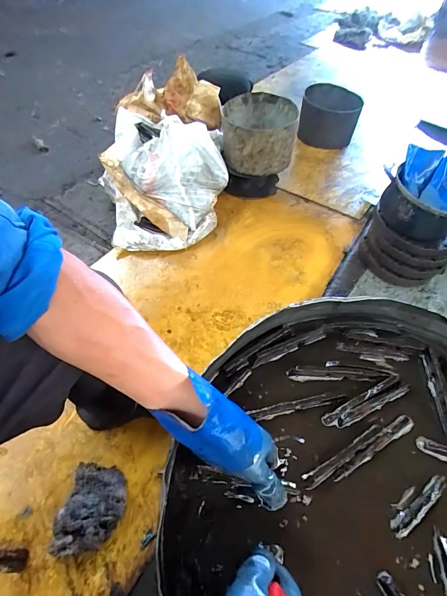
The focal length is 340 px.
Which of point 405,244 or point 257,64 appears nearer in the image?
point 405,244

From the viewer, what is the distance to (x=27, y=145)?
4.998 ft

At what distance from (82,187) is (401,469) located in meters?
1.42

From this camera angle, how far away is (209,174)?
4.198ft

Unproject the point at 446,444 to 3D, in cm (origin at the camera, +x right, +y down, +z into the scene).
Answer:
(30.7, 20.2, 47.3)

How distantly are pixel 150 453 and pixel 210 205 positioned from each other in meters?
0.87

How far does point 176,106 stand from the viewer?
4.192ft

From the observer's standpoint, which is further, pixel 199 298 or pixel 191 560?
pixel 199 298

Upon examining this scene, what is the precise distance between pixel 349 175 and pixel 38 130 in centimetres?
142.6

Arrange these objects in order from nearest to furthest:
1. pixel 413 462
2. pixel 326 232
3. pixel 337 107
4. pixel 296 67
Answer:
1. pixel 413 462
2. pixel 326 232
3. pixel 337 107
4. pixel 296 67

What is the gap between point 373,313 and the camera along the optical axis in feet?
1.94

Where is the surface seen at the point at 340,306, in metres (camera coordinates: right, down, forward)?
(0.200, 0.015, 0.586)

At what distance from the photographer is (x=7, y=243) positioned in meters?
0.29

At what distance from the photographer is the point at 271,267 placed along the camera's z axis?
3.934 feet

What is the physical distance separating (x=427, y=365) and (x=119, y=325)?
48.2 centimetres

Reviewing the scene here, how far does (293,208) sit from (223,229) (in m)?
0.31

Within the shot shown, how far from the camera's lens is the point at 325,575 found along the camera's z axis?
382 millimetres

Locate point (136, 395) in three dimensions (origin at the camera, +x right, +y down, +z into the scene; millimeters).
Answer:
(-99, 110, 388)

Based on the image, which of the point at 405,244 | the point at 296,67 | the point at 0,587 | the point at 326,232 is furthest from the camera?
the point at 296,67

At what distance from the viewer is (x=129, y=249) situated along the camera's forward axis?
1182mm

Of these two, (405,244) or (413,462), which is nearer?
(413,462)

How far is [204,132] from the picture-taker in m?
1.29

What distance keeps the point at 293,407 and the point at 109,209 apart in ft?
3.62
